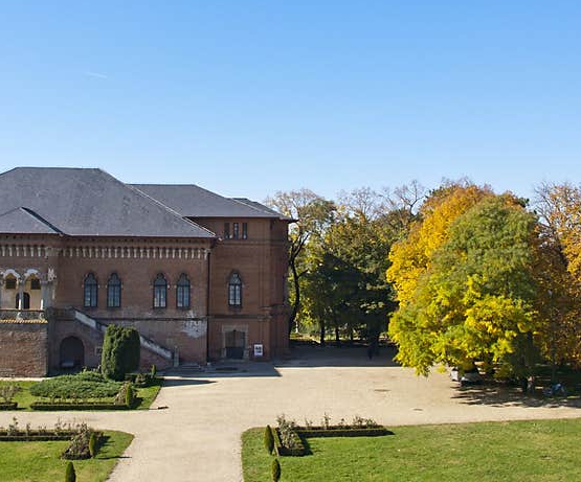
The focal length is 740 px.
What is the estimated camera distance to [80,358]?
51480 millimetres

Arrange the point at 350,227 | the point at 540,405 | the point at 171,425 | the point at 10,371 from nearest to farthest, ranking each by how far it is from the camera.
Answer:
the point at 171,425
the point at 540,405
the point at 10,371
the point at 350,227

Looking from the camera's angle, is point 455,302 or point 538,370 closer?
point 455,302

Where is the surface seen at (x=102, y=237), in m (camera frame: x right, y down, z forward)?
(-13.58, -0.22, 52.44)

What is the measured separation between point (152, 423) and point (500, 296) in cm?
1891

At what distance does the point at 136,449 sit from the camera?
28768mm

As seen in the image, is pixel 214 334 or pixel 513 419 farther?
pixel 214 334

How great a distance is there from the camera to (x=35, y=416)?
34700 mm

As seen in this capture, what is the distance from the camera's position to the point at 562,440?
101ft

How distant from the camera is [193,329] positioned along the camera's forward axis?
53.2 meters

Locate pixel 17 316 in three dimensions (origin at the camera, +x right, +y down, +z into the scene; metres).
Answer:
(-17.93, 4.95, 47.73)

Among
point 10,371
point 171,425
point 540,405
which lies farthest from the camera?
point 10,371

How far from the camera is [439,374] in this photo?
53113 mm

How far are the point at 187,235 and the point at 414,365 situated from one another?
20362mm

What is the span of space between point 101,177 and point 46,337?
15408 mm

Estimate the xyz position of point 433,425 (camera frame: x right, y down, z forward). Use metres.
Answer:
(6.48, 8.34, 34.04)

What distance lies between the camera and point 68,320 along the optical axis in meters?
50.6

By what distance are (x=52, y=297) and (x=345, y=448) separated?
27.6 m

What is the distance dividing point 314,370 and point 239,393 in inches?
477

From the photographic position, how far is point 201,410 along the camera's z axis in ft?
121

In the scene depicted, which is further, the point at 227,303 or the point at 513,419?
the point at 227,303

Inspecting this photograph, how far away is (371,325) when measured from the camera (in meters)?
62.3

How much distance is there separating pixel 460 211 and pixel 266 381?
1793cm
